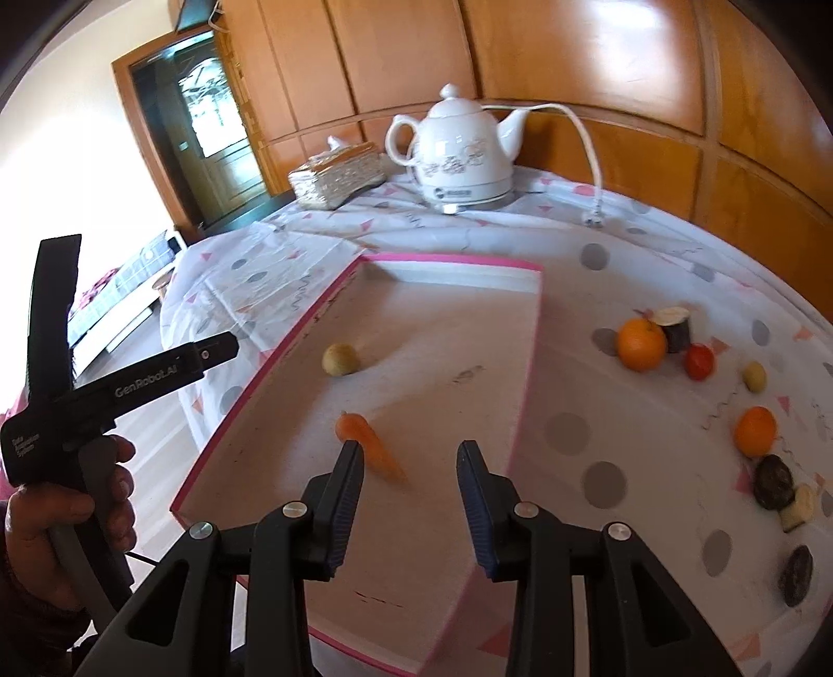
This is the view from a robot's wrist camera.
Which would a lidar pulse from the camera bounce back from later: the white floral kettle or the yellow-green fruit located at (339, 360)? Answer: the white floral kettle
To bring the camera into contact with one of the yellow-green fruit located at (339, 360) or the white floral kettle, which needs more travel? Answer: the white floral kettle
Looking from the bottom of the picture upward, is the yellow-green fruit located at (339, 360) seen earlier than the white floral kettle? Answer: yes
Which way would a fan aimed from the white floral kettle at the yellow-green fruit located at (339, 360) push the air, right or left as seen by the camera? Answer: left
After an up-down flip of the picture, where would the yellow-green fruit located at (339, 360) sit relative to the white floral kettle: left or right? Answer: left
